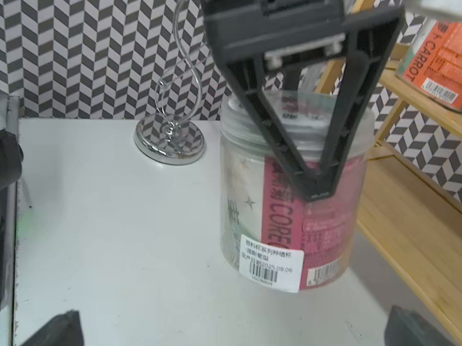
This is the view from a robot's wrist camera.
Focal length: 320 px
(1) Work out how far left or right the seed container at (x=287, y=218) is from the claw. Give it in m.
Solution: 0.034 right
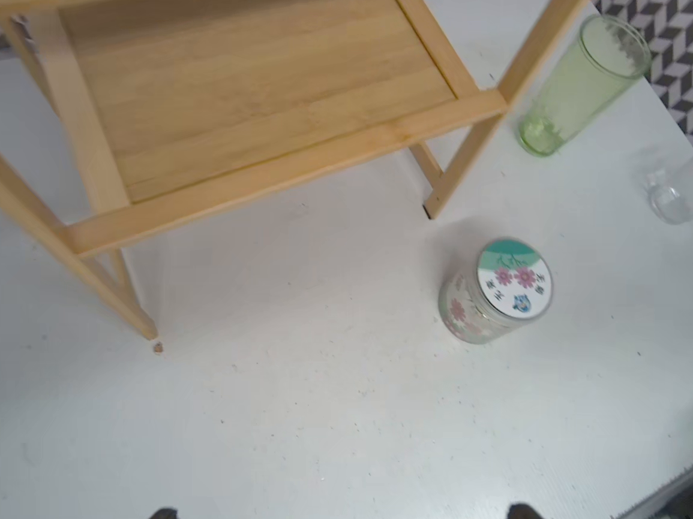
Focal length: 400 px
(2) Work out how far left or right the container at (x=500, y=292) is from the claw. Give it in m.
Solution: 0.159 right
